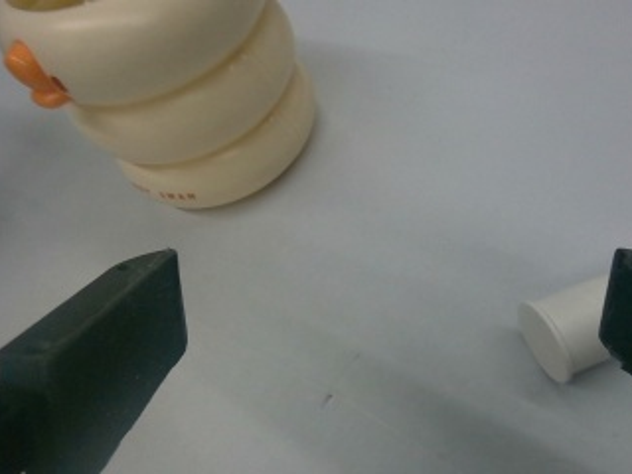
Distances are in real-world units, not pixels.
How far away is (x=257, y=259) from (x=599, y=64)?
0.610ft

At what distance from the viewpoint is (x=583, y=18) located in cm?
21.3

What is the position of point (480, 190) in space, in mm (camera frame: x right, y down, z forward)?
(70, -20, 176)

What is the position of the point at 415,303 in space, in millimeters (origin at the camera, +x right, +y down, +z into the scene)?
(38, 25, 159)

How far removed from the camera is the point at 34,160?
27.6 centimetres

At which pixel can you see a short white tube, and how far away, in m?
(577,322), 0.116 m

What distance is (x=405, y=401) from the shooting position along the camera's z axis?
14.2 centimetres

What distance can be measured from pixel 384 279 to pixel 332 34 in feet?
0.564

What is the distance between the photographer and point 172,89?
0.154 metres

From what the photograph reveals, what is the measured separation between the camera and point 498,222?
0.166 m

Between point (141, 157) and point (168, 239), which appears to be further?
point (168, 239)

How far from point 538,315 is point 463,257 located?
0.044m

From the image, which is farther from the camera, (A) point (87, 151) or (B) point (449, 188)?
(A) point (87, 151)

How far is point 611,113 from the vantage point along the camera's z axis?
0.178m

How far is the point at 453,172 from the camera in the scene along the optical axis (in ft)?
0.607

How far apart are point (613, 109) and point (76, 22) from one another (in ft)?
0.684

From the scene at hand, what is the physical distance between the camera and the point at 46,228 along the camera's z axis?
0.238m
